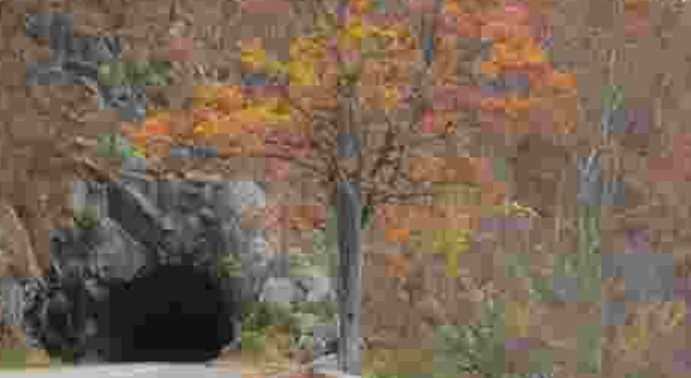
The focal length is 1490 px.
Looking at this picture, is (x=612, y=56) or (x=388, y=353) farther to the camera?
(x=612, y=56)

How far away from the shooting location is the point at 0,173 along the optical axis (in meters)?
51.8

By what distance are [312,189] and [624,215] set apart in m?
17.5

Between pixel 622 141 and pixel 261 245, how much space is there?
49.5 ft

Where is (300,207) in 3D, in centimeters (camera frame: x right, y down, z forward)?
(-126, 52, 4169)

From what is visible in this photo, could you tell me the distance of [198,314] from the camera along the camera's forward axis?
63480 mm

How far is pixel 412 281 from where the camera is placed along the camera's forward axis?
5377cm

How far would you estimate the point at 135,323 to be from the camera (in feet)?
207

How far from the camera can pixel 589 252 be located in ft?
142

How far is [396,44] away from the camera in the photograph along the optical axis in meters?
37.2

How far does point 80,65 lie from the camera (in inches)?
2336

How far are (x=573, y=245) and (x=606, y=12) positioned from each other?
9.95 metres

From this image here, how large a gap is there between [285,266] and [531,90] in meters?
19.6

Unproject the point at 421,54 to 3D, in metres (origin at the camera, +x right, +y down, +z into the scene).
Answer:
(1.95, -3.41, 37.85)

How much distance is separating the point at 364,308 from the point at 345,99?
59.6 feet

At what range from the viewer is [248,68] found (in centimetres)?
4139

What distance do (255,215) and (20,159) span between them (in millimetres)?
9807

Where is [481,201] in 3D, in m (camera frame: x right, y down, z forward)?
(3.76, 0.34, 41.31)

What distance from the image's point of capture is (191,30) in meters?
63.8

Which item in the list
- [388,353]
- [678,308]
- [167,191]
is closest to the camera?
[388,353]

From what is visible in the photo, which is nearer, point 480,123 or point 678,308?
point 480,123

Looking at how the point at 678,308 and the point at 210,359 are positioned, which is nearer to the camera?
the point at 678,308

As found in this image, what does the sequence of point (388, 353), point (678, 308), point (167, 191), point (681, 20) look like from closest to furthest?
1. point (388, 353)
2. point (678, 308)
3. point (167, 191)
4. point (681, 20)
